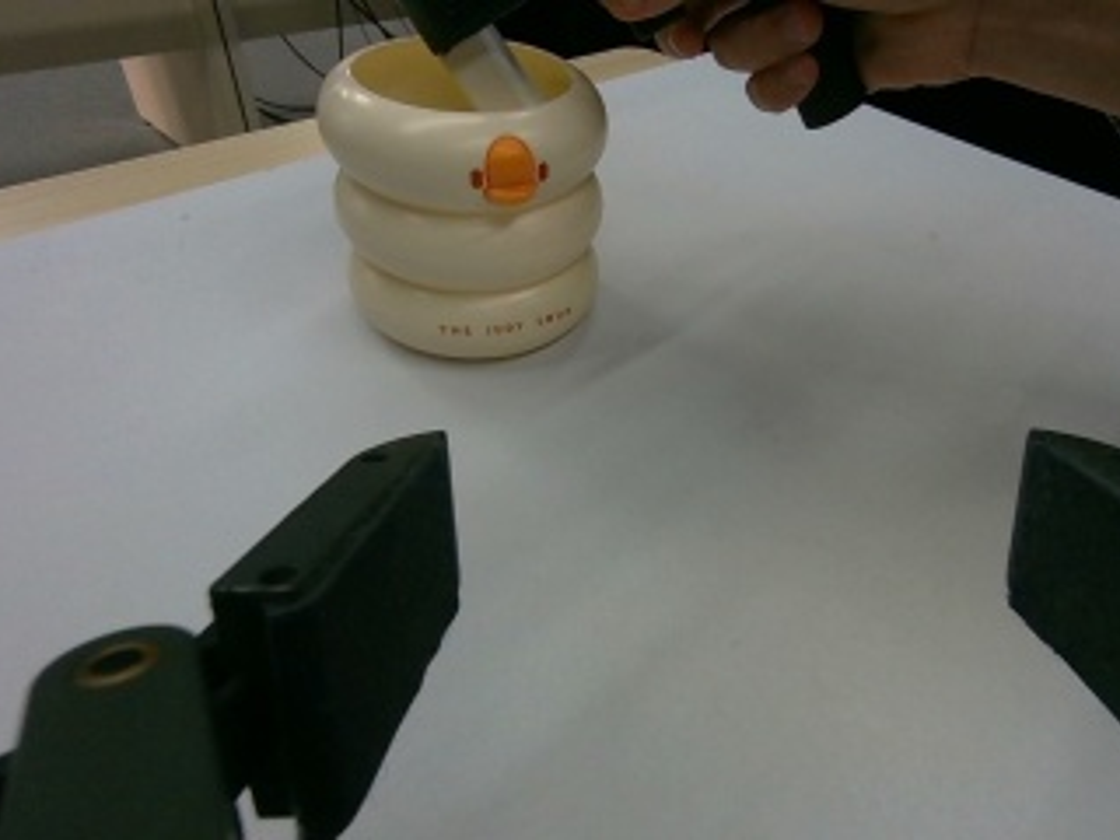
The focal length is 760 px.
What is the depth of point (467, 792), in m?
0.188
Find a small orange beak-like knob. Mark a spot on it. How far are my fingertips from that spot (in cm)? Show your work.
Where the fingertips would meet: pixel (740, 470), depth ≈ 11.4 cm
Small orange beak-like knob: pixel (512, 173), depth ≈ 25.1 cm
Ahead = object depth − fingertip depth = 25.1 − 11.4 = 13.7 cm
Right of the fingertips ≈ -6.4 cm
Down from the fingertips ≈ -8.9 cm
Distance = √(ahead² + right² + down²) = √(13.7² + (-6.4)² + (-8.9)²) = 17.5 cm
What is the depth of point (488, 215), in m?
0.264
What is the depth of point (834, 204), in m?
0.460
